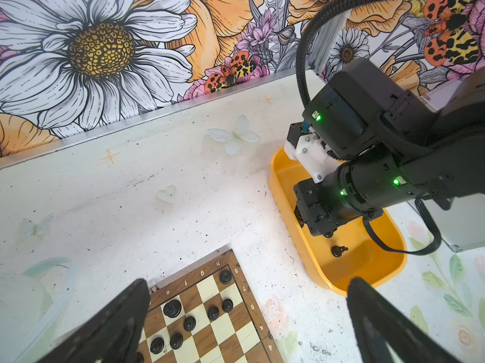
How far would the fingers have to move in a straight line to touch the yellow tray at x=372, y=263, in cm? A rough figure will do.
35 cm
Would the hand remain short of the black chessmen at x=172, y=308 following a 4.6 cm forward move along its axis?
yes
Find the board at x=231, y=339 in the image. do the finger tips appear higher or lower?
higher
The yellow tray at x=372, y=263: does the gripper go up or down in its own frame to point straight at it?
down
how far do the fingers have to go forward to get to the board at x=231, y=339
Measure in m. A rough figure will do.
0.09 m
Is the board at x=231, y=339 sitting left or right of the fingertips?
left
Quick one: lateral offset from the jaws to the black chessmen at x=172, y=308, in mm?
left: 102 mm
